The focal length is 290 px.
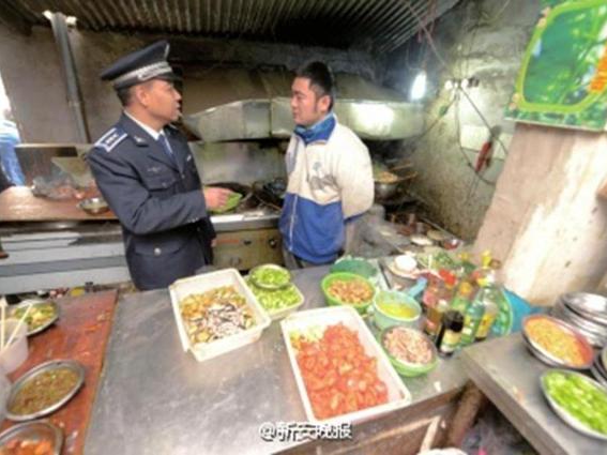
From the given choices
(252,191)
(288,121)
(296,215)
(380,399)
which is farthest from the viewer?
(252,191)

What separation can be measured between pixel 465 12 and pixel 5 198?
5.46 metres

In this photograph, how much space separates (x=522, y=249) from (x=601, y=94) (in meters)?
0.77

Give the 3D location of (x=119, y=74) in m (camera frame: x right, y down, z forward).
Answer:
(-1.12, -0.93, 1.79)

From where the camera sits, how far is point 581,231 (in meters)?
1.45

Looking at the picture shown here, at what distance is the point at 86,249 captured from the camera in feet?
9.74

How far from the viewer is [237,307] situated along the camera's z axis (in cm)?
148

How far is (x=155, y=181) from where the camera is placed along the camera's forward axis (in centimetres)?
200

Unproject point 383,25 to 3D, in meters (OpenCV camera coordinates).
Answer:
(1.02, -2.56, 3.67)

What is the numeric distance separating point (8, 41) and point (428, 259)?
16.7 ft

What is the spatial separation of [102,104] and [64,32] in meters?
0.83

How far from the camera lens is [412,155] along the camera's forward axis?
434cm

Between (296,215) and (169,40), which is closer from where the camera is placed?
(296,215)

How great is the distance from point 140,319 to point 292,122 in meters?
2.57

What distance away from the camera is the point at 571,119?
1.27 meters

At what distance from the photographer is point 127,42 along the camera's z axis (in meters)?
3.59

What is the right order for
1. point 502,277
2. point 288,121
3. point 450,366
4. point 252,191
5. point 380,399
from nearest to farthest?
point 380,399
point 450,366
point 502,277
point 288,121
point 252,191

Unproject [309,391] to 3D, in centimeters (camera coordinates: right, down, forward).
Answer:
(3, 65, 115)

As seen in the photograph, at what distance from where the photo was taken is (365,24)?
3658 millimetres

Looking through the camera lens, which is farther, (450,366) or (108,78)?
(108,78)

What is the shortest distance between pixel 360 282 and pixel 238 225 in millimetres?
1993

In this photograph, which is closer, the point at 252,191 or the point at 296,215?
the point at 296,215

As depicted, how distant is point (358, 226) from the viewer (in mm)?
3119
